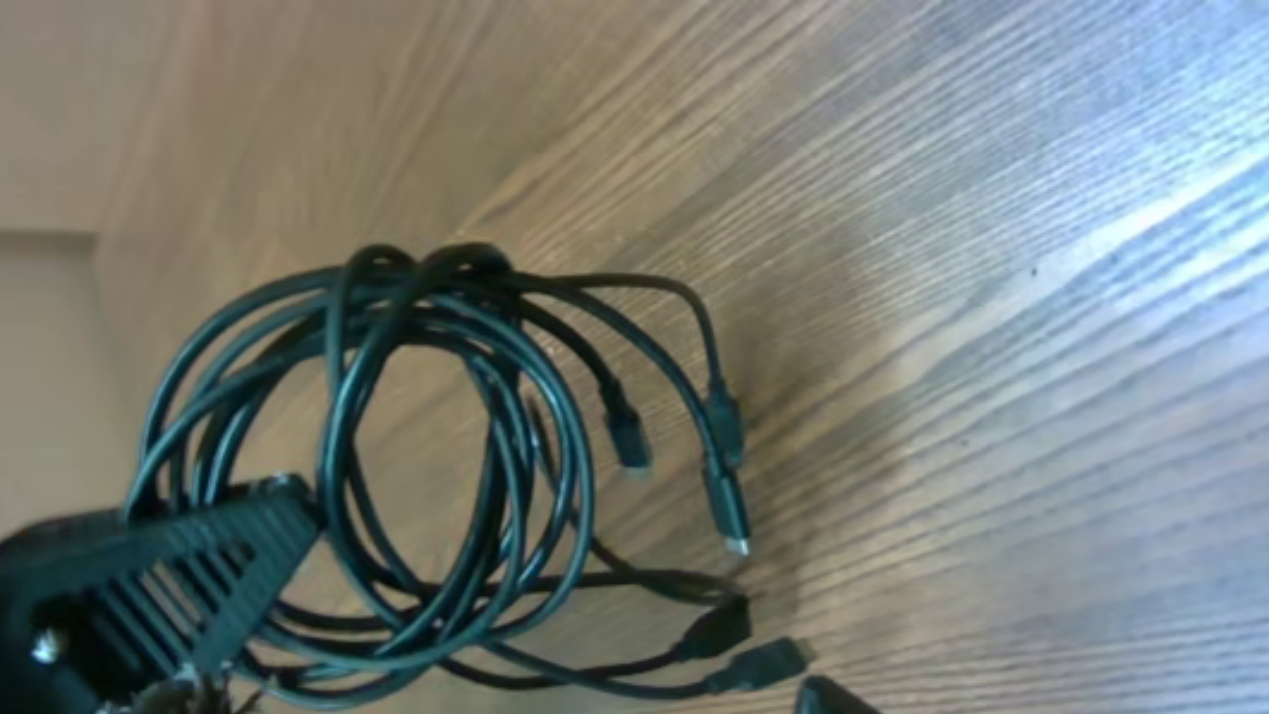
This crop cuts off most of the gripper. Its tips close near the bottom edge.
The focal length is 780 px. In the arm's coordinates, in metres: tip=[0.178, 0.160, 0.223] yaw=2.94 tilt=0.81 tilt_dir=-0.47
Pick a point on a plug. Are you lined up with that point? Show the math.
Plug: at (769, 662)
Going straight down, the gripper lands at: (1031, 416)
Offset right in the picture ≈ -0.084 m
Offset up in the picture ≈ -0.125 m
Picture right, in the arm's axes = (cos(yaw), sin(yaw)) = (cos(2.94), sin(2.94)) = (-0.980, 0.200)
Picture up, in the arm's axes = (-sin(yaw), cos(yaw)) = (-0.200, -0.980)
Move = offset right * picture right + offset up * picture up = -0.084 * (-0.980, 0.200) + (-0.125) * (-0.200, -0.980) = (0.107, 0.106) m
New position = tip + move = (0.178, 0.160) + (0.107, 0.106) = (0.285, 0.266) m
Length of the move = sqrt(0.107^2 + 0.106^2) = 0.151 m
Lined up (within 0.02 m)? 0.151 >= 0.02, so no
